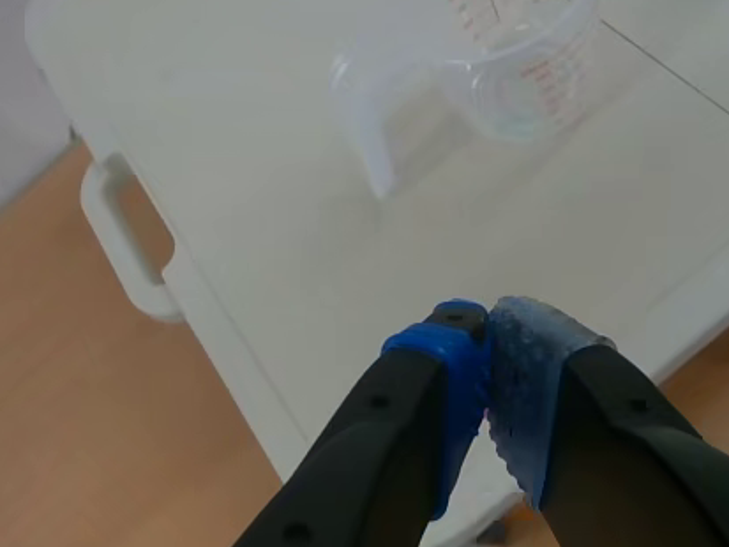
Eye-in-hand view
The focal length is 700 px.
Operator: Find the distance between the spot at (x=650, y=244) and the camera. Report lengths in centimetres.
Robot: 30.2 centimetres
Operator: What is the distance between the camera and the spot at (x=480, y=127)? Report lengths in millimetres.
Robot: 357 millimetres
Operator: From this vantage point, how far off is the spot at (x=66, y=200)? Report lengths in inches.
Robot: 31.9 inches
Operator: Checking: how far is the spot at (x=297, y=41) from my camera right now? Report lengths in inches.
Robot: 17.4 inches
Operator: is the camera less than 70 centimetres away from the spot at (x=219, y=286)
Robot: Yes
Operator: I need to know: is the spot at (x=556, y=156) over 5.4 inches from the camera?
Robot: Yes
